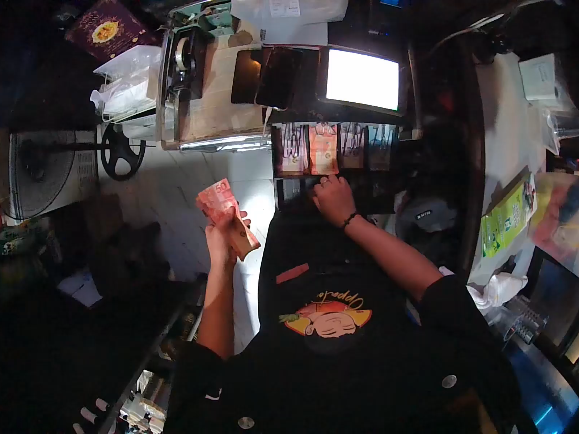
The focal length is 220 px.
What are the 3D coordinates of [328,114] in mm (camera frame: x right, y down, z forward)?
(83, -219, 436)

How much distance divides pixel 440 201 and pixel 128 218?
69.75 inches

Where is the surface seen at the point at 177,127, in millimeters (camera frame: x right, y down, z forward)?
(-309, -243, 519)

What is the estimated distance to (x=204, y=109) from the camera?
1.688 ft

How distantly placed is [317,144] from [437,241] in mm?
590

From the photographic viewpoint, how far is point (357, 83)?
401 mm

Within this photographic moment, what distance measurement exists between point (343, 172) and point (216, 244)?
0.35 metres

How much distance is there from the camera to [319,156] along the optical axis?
0.52m

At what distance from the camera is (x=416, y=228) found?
28.54 inches

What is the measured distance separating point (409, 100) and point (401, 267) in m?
0.37

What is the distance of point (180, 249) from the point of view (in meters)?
1.34

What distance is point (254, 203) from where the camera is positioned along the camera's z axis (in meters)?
1.25

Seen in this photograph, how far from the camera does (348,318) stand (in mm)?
241

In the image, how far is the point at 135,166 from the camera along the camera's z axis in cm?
117.0

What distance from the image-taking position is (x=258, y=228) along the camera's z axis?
126.5 centimetres

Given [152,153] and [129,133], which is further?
[152,153]

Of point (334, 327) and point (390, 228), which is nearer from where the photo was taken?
point (334, 327)

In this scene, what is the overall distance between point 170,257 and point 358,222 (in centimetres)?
133.6

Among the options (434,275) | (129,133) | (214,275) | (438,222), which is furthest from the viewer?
(129,133)

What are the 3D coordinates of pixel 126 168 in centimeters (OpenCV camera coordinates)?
(-109.0, -32.2, 116.4)

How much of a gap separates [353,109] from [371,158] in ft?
0.45

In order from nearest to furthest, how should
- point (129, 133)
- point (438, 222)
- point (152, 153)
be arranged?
point (438, 222), point (129, 133), point (152, 153)

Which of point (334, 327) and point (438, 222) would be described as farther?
point (438, 222)
